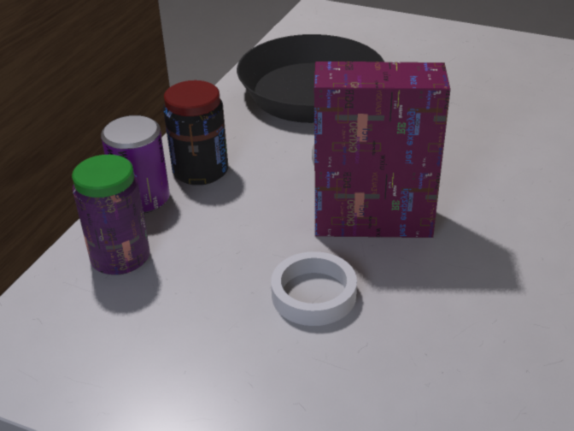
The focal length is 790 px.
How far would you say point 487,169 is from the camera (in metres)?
1.10

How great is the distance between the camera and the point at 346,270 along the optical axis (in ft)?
2.99

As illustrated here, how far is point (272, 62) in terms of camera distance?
133.8 centimetres

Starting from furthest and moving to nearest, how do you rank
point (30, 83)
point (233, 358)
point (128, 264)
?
point (30, 83)
point (128, 264)
point (233, 358)

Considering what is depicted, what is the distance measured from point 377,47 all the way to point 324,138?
1.830 ft

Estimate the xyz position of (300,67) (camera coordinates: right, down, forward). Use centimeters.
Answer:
(2.3, -25.4, 134.7)

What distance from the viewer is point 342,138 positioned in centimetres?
90.6

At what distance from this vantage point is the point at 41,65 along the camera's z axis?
1450mm

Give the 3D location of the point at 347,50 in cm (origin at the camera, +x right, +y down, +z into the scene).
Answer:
(10.3, -28.2, 133.7)

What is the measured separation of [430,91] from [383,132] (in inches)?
2.92

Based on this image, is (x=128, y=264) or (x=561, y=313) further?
(x=128, y=264)

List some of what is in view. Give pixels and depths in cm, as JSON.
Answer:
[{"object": "can", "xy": [143, 156], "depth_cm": 99.0}, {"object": "jar", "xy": [111, 214], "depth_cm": 89.0}]

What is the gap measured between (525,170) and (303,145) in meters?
0.32

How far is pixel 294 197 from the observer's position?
3.497ft

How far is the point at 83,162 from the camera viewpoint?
0.91m

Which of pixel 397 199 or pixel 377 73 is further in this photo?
pixel 397 199

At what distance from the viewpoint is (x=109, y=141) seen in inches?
38.74

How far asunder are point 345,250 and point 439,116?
0.21m
